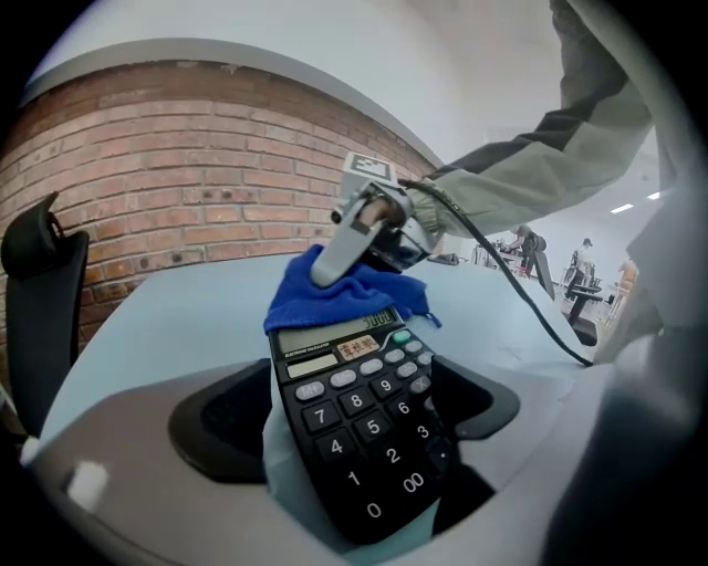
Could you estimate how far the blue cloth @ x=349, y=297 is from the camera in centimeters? 12.9 centimetres.
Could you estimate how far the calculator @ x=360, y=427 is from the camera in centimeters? 7.6 centimetres.
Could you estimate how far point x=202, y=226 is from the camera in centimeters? 38.6 centimetres.
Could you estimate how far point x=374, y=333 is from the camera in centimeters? 11.8 centimetres.
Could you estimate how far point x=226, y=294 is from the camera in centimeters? 25.6 centimetres.
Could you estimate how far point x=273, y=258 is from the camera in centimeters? 53.6 centimetres.
